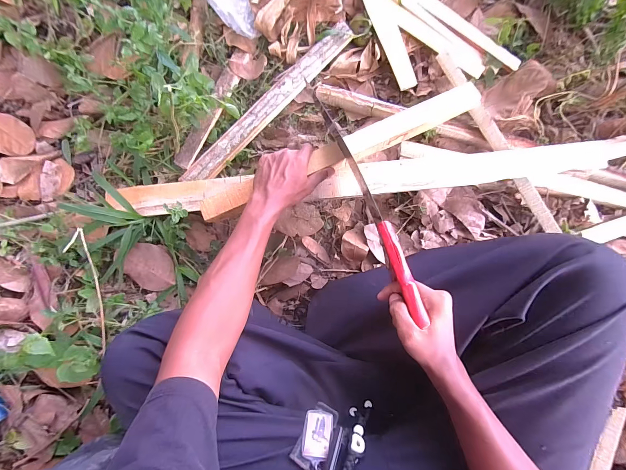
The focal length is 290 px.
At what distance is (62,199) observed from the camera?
0.556 meters

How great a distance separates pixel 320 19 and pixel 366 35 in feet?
0.331

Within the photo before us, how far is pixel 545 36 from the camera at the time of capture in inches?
23.08

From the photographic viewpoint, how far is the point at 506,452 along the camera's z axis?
30.1cm

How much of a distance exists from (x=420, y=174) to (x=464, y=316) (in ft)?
0.838

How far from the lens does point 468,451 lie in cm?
32.3

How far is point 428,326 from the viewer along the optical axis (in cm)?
32.7

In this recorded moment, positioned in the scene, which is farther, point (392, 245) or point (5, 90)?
point (5, 90)

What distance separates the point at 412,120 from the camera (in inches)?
20.39

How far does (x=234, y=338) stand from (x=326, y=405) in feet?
0.560

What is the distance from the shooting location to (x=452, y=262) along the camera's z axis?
1.375ft

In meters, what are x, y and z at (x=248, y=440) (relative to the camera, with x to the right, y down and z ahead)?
(-0.080, 0.254, 0.361)

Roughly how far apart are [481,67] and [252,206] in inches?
21.13

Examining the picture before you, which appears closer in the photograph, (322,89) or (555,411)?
(555,411)

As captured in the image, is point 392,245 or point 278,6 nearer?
point 392,245

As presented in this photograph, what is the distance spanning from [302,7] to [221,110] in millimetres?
267

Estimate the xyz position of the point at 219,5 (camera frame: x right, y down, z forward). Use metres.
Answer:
(-0.190, -0.465, 0.591)

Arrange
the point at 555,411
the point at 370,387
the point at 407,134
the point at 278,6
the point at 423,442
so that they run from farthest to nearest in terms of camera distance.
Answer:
1. the point at 278,6
2. the point at 407,134
3. the point at 370,387
4. the point at 423,442
5. the point at 555,411

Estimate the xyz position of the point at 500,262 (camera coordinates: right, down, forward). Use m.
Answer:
(0.241, 0.035, 0.374)

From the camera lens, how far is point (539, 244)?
356mm

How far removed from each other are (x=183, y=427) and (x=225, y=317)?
0.401ft

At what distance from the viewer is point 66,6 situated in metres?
0.591

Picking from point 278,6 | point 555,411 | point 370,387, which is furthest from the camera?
point 278,6
